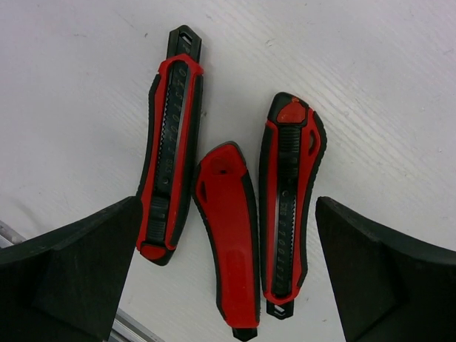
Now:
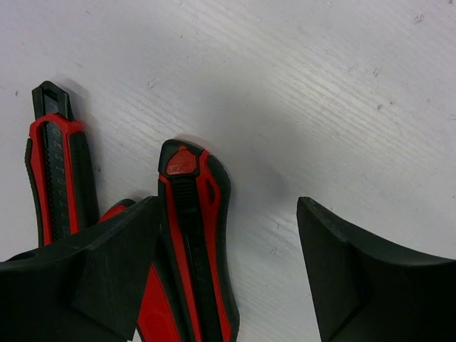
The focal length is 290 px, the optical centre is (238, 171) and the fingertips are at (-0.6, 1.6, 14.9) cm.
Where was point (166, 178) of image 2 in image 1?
[275, 124]
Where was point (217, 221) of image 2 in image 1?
[311, 169]
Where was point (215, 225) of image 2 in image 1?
[309, 172]
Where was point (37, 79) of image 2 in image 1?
[168, 25]
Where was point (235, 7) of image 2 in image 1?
out of view
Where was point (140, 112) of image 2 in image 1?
[254, 66]
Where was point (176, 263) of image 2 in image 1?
[266, 204]
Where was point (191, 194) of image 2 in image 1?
[295, 141]
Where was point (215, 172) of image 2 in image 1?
[318, 125]
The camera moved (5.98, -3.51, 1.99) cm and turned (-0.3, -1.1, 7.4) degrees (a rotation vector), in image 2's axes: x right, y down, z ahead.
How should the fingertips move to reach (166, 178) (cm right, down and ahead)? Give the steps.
In image 1: (275, 124)
Lens distortion: small
With the camera's turn undone = (275, 124) rotated by (0.3, 1.1, -7.4) degrees = (274, 118)
Disparity in x = 274 − 166 = 108 px
Pixels from centre = 274 − 238 = 36 px
Depth = (focal length × move right − pixels from centre × move ahead) / disparity = (290 × 5.98 − 36 × 1.99) / 108 = (1734.2 − 71.64) / 108 = 1662.56 / 108 = 15.4 cm
Right of the camera = (x − centre x) × depth / focal length = (166 − 238) × 15.4 / 290 = -3.8 cm
Down from the camera = (y − centre y) × depth / focal length = (178 − 171) × 15.4 / 290 = 0.4 cm
Offset = (right, down, depth) − fingertips = (-3.8, 0.4, 15.4) − (-0.6, 1.6, 14.9) = (-3.2, -1.2, 0.5) cm
Would the fingertips close on that exact spot? maybe
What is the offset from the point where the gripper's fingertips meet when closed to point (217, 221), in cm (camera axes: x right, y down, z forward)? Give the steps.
In image 1: (311, 169)
Lens distortion: small
With the camera's turn undone = (311, 169) rotated by (0.3, 1.1, -7.4) degrees = (316, 158)
Disparity in x = 316 − 217 = 99 px
Pixels from centre = 316 − 238 = 78 px
Depth = (focal length × move right − pixels from centre × move ahead) / disparity = (290 × 5.98 − 78 × 1.99) / 99 = (1734.2 − 155.22) / 99 = 1578.98 / 99 = 15.9 cm
Right of the camera = (x − centre x) × depth / focal length = (217 − 238) × 15.9 / 290 = -1.2 cm
Down from the camera = (y − centre y) × depth / focal length = (221 − 171) × 15.9 / 290 = 2.7 cm
Offset = (right, down, depth) − fingertips = (-1.2, 2.7, 15.9) − (-0.6, 1.6, 14.9) = (-0.6, 1.1, 1.0) cm
Would the fingertips close on that exact spot? maybe
